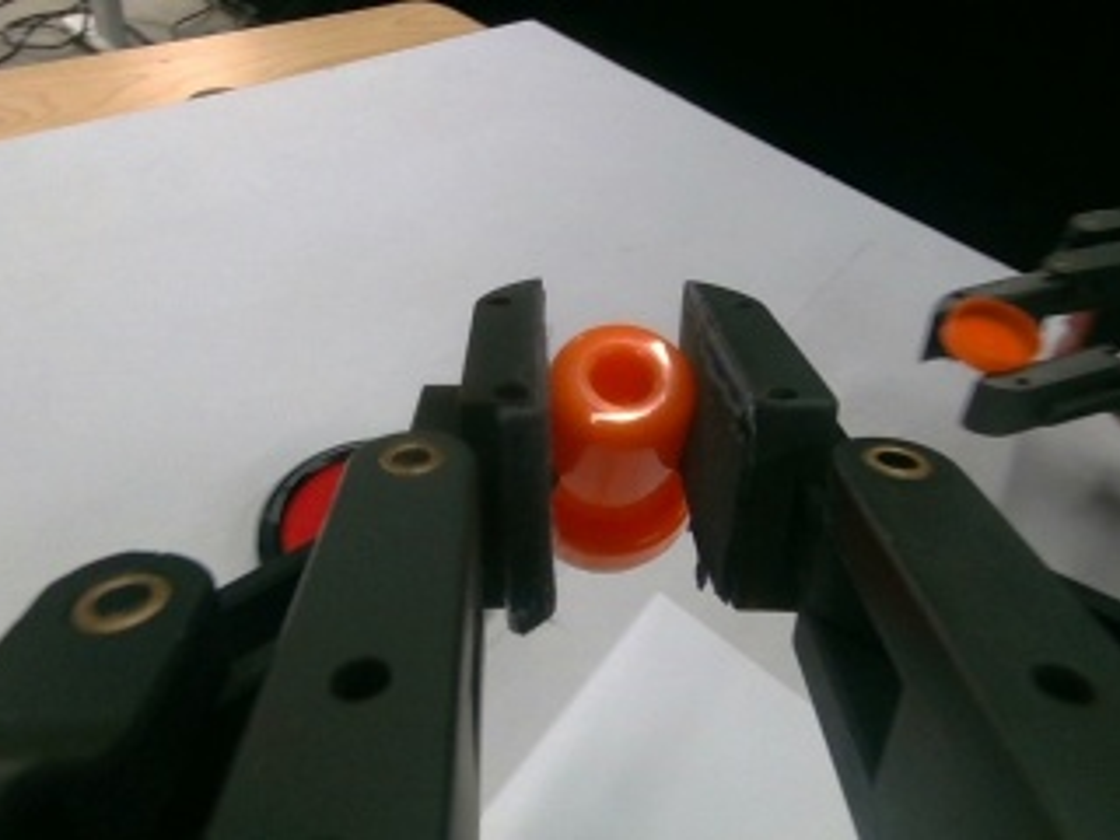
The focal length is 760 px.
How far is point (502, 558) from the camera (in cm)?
8.0
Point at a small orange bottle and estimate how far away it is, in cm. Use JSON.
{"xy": [617, 372], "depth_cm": 9.7}
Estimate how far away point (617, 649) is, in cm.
22.1
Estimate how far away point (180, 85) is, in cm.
41.4
